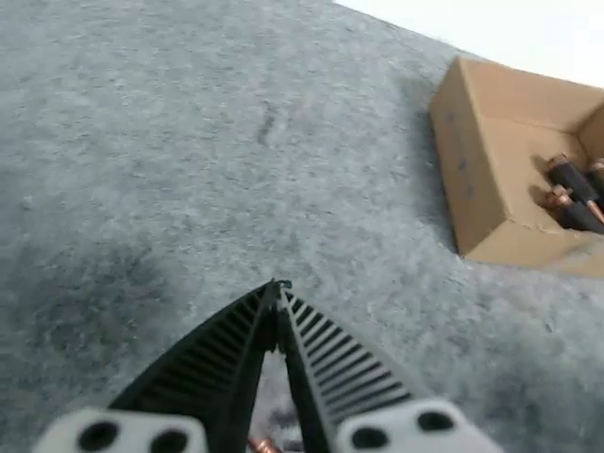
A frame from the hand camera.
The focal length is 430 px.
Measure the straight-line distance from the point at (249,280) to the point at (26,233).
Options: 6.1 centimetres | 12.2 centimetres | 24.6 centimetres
12.2 centimetres
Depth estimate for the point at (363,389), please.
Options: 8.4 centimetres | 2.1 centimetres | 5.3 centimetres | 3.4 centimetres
8.4 centimetres
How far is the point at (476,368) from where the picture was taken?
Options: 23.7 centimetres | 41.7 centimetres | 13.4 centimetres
23.7 centimetres
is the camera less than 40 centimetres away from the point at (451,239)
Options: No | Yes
Yes
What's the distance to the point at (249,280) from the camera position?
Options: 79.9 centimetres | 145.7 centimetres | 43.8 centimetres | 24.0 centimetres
24.0 centimetres
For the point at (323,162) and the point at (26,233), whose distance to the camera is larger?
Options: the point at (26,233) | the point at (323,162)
the point at (323,162)
